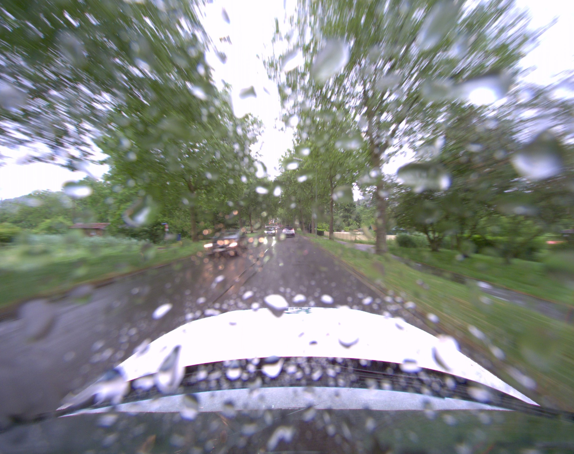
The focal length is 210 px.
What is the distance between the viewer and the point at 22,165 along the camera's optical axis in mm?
10448

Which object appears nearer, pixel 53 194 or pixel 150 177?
pixel 150 177

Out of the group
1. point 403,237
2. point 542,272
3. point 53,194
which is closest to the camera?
point 542,272

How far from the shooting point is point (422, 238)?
27768mm

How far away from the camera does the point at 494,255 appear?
66.5ft

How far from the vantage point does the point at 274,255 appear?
38.1ft

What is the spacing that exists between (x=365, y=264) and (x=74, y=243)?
28.7 m

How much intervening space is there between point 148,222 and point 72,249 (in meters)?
10.1

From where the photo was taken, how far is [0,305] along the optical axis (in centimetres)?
421

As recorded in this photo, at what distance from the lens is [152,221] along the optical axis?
30382mm

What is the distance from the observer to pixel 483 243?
22.0 m

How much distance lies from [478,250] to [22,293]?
3110cm

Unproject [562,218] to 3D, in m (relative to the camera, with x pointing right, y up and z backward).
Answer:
(17.21, 0.48, -13.62)

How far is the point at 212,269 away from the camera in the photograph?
11524 mm

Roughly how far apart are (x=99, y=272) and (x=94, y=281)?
0.43 metres

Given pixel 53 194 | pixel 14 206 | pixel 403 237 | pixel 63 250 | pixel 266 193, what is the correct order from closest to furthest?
pixel 63 250
pixel 403 237
pixel 266 193
pixel 14 206
pixel 53 194

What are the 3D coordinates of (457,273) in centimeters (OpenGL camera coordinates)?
(967, -273, -1246)

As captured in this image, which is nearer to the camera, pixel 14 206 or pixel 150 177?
pixel 150 177

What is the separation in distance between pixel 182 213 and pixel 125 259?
4200 cm

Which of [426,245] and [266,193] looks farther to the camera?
[266,193]

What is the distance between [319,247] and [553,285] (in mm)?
11543

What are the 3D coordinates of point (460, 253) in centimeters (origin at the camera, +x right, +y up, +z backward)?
(1590, -258, -2016)

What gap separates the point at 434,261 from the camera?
15.9m
